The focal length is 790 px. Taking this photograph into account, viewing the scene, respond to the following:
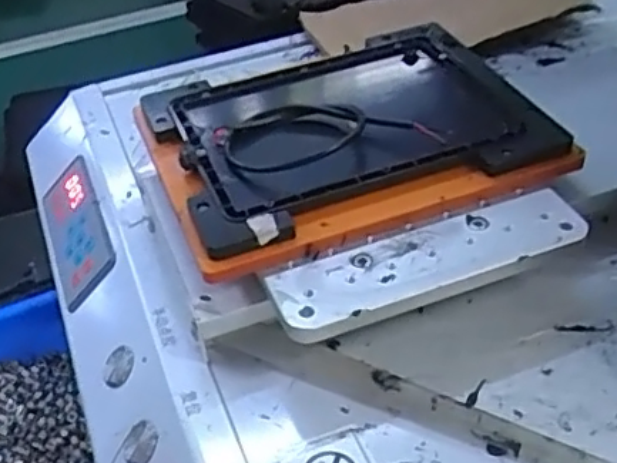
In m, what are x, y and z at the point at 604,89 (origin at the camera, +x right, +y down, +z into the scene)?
(0.187, -0.090, 0.504)

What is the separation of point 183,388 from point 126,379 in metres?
0.044

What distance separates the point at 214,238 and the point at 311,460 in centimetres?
10.5

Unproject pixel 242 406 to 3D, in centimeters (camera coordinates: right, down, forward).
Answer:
(-2.9, 7.9, 35.3)

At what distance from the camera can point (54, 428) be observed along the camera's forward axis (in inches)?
19.59

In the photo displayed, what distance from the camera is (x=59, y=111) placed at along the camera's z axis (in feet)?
1.895

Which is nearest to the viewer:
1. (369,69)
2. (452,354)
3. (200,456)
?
(200,456)

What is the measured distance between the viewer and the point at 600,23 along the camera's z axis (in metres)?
0.609

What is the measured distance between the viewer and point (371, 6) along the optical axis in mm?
623

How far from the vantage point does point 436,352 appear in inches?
14.68

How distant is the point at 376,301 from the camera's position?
34.0 cm

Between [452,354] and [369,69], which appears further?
[369,69]

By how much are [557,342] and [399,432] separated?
0.297 ft

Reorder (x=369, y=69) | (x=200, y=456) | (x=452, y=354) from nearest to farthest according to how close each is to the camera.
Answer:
(x=200, y=456) < (x=452, y=354) < (x=369, y=69)

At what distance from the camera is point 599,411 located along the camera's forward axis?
0.340 m

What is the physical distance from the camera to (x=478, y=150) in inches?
15.60

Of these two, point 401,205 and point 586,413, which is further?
point 401,205

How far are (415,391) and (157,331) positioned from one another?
13.2 centimetres

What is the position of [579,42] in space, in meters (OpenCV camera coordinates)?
(0.199, -0.139, 0.588)

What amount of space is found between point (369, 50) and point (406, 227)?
0.475 feet

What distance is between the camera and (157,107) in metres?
0.440

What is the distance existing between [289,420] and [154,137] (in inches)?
6.79

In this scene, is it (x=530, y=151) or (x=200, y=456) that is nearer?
(x=200, y=456)
